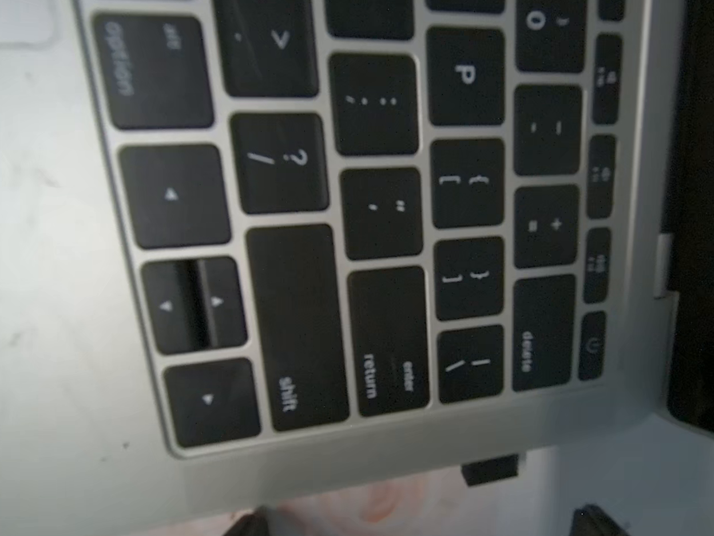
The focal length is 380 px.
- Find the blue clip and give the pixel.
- Not in the image
- Locate the laptop with one point.
- column 33, row 247
- Give a pixel on the wireless mouse receiver, and its distance along the optical axis in cm.
- column 491, row 468, 10.0 centimetres
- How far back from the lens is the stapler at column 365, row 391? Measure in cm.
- Can't see any stapler
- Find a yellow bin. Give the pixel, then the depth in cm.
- No yellow bin visible
